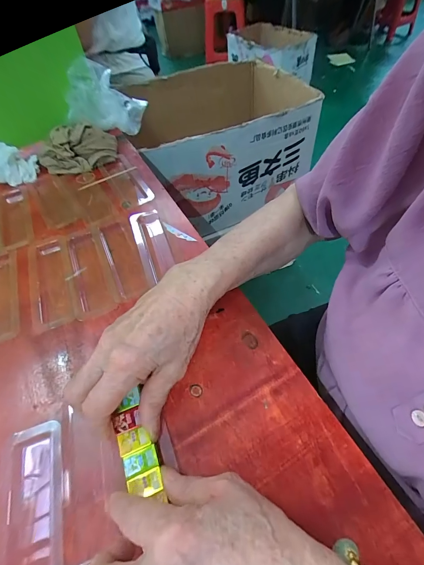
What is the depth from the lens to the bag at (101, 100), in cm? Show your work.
Edges: (67, 87), (147, 104)
Actual size parallel to the image plane ≈ 14.6 cm
Apparent size = √((147 - 67)² + (104 - 87)²) = 82 px
Focal length ≈ 290 px
Depth = focal length × actual size / apparent size = 290 × 14.6 / 82 = 51.6 cm
